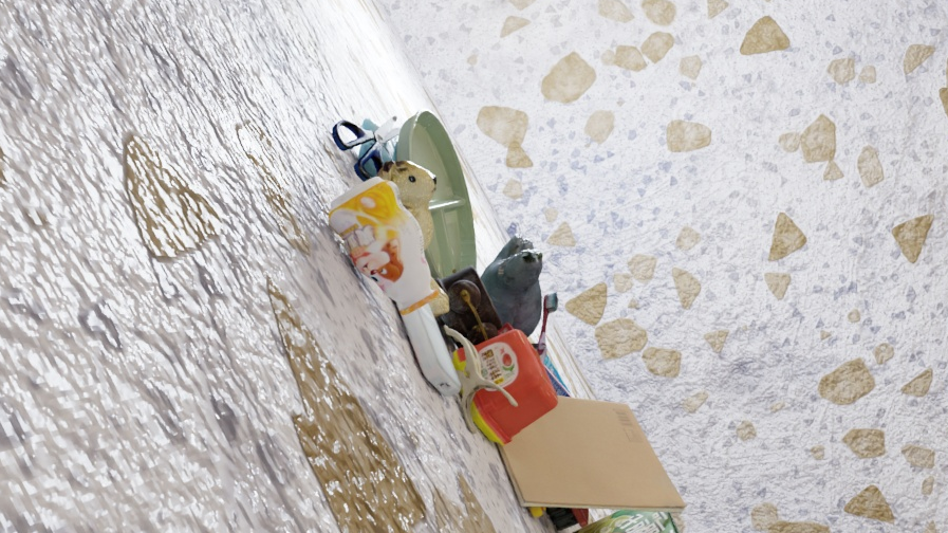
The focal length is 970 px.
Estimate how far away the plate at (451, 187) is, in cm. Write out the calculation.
Edge pixels: (412, 116), (463, 269)
Physical size ≈ 18.9 cm
Size in the image = √((463 - 412)² + (269 - 116)²) = 161 px
Depth = focal length × physical size / size in the image = 970 × 18.9 / 161 = 113.9 cm
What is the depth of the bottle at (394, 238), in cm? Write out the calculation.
Edge pixels: (357, 185), (437, 314)
Physical size ≈ 12.2 cm
Size in the image = √((437 - 357)² + (314 - 185)²) = 152 px
Depth = focal length × physical size / size in the image = 970 × 12.2 / 152 = 77.9 cm
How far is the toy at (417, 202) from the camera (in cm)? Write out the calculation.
Edge pixels: (390, 160), (448, 311)
Physical size ≈ 15.7 cm
Size in the image = √((448 - 390)² + (311 - 160)²) = 162 px
Depth = focal length × physical size / size in the image = 970 × 15.7 / 162 = 94.0 cm
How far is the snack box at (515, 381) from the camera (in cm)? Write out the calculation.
Edge pixels: (482, 341), (526, 427)
Physical size ≈ 9.4 cm
Size in the image = √((526 - 482)² + (427 - 341)²) = 97 px
Depth = focal length × physical size / size in the image = 970 × 9.4 / 97 = 94.0 cm
